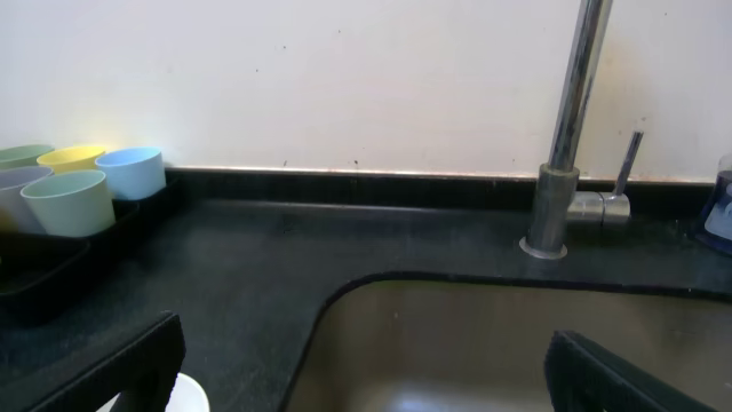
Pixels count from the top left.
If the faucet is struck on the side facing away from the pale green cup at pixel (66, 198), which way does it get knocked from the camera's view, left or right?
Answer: left
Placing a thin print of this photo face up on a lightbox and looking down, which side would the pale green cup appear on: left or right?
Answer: left
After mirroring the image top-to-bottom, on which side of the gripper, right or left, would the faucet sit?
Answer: right
